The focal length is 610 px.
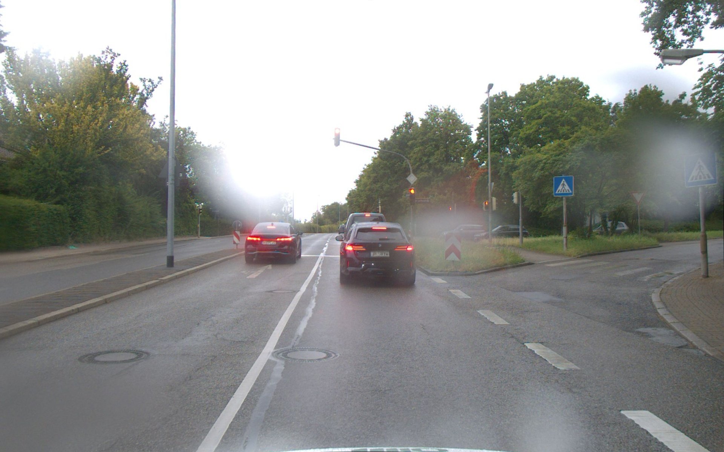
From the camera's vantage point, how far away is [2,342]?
302 inches

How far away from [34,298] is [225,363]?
7799mm

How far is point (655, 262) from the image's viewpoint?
72.5 ft

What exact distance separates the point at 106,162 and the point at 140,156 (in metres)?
2.90

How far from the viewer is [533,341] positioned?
26.4 feet

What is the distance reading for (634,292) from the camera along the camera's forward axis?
1353 cm

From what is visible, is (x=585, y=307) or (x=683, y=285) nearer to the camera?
(x=585, y=307)

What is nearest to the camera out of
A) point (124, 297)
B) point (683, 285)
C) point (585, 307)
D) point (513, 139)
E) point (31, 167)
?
point (585, 307)

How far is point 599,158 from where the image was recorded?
28727 millimetres

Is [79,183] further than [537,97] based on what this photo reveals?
No

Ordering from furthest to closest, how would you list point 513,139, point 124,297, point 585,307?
1. point 513,139
2. point 124,297
3. point 585,307

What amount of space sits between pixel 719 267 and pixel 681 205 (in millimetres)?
43415

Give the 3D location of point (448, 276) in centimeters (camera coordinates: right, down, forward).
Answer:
(237, 151, 1781)

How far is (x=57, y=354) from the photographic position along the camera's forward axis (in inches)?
284

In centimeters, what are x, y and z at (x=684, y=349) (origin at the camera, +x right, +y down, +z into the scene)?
(408, 156, 783)

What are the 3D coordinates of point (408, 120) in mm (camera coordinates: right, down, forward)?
(5315, -12699, 79481)

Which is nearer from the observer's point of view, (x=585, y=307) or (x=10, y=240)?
(x=585, y=307)

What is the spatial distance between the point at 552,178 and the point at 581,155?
5.38ft

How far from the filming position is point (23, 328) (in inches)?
328

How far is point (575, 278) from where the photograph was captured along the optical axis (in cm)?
1680

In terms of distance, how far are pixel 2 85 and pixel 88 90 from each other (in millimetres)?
4641

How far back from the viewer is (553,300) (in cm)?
1233

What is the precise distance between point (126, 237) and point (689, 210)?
59.3 metres
